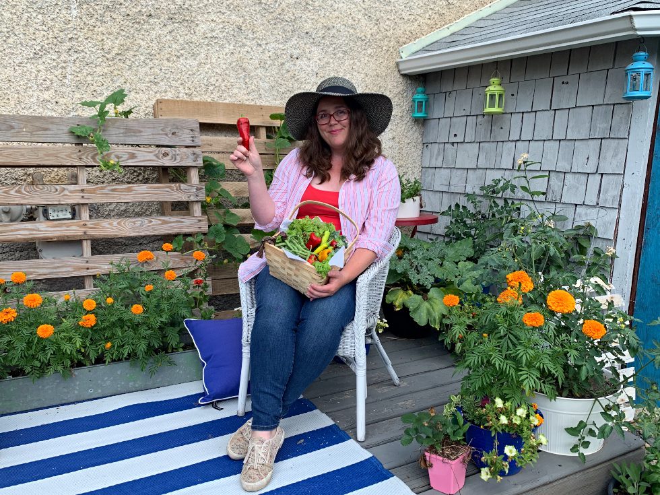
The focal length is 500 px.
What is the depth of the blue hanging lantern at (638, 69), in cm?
244.1
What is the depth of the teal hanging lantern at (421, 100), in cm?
371.5
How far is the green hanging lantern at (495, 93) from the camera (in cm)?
319.7
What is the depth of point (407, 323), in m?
3.096
